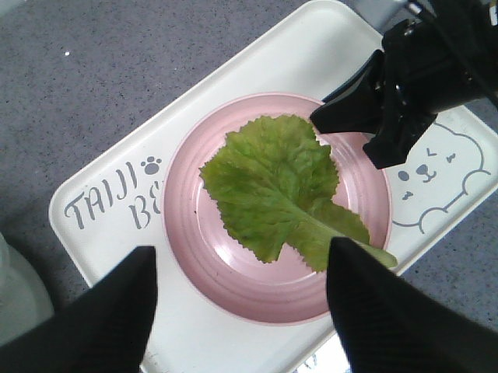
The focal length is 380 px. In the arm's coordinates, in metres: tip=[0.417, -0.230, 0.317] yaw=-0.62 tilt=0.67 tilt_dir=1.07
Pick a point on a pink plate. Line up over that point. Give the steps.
Pink plate: pixel (281, 291)
Going straight down, the gripper lands at: (258, 278)
Error right in the image: about 0.020 m
Error up in the image: about -0.012 m
Image right, in the arm's axes = (cos(yaw), sin(yaw)) = (cos(-0.62), sin(-0.62)) = (0.814, -0.581)
Image up, in the arm's axes = (-sin(yaw), cos(yaw)) = (0.581, 0.814)
Move = error right * image right + error up * image up = 0.020 * (0.814, -0.581) + (-0.012) * (0.581, 0.814) = (0.009, -0.021) m
New position = tip + move = (0.417, -0.230) + (0.009, -0.021) = (0.426, -0.251) m
Length of the move = sqrt(0.009^2 + (-0.021)^2) = 0.023 m
Lined up already (within 0.02 m)? 0.023 >= 0.02, so no
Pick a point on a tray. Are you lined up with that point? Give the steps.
Tray: pixel (104, 213)
Going straight down, the gripper lands at: (258, 278)
Error right in the image: about -0.152 m
Error up in the image: about 0.061 m
Image right, in the arm's axes = (cos(yaw), sin(yaw)) = (cos(-0.62), sin(-0.62)) = (0.814, -0.581)
Image up, in the arm's axes = (-sin(yaw), cos(yaw)) = (0.581, 0.814)
Move = error right * image right + error up * image up = -0.152 * (0.814, -0.581) + 0.061 * (0.581, 0.814) = (-0.088, 0.138) m
New position = tip + move = (0.417, -0.230) + (-0.088, 0.138) = (0.329, -0.092) m
Length of the move = sqrt((-0.088)^2 + 0.138^2) = 0.164 m
Lined up (within 0.02 m)? 0.164 >= 0.02, so no
